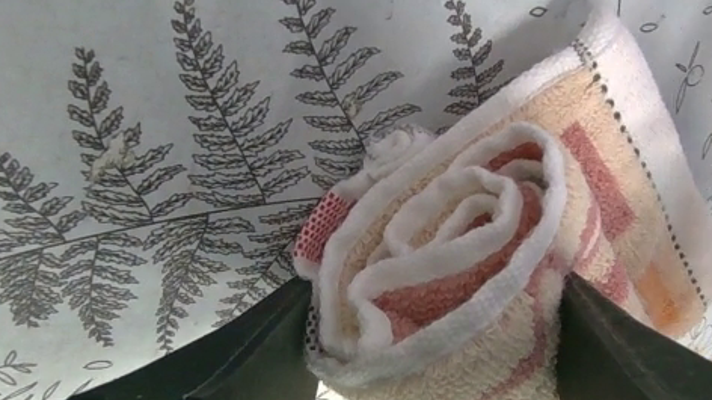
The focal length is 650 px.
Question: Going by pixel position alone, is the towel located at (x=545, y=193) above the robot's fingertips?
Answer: Yes.

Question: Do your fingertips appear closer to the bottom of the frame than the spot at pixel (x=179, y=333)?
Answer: No.

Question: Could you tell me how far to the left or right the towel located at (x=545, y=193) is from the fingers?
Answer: Best guess: 2.2 cm right.

